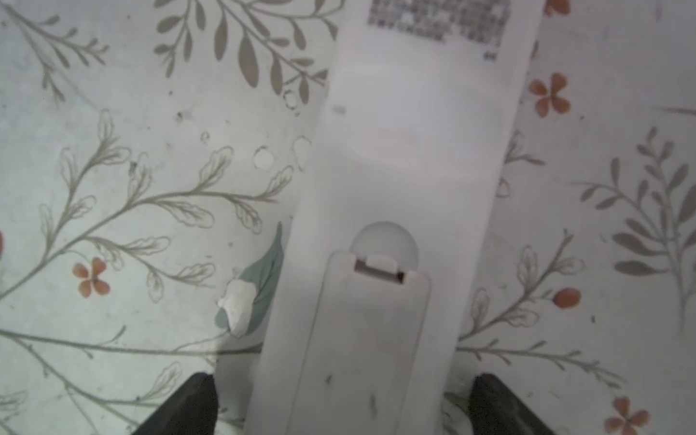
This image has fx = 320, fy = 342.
> Figure out whether the remote control at 389,167 or the point at 286,106 is nearer the camera.
remote control at 389,167
> depth from camera for the point at 313,307
(Unit: mm) Number only.
76
> What distance separates the point at 280,77 from the camera? (Unit: mm) Number only.
96
> From the remote control at 389,167, how far is the point at 280,77? (Unit: mm) Number only.
46
> Tell me how far into the scene the point at 144,266 sits, measured from the camera. (Unit: mm) Number only.
100
